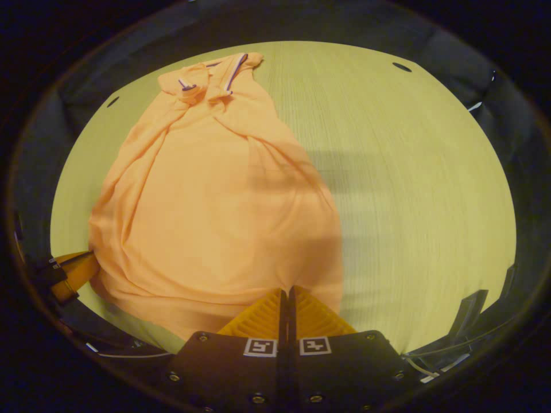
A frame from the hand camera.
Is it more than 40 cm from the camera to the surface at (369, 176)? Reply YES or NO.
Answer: NO
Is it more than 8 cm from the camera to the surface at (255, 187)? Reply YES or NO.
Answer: YES
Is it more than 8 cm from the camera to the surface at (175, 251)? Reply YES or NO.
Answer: YES
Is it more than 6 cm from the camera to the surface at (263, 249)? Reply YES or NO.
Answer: YES
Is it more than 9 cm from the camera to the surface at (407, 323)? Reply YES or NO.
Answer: YES
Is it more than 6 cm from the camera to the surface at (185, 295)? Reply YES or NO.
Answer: YES
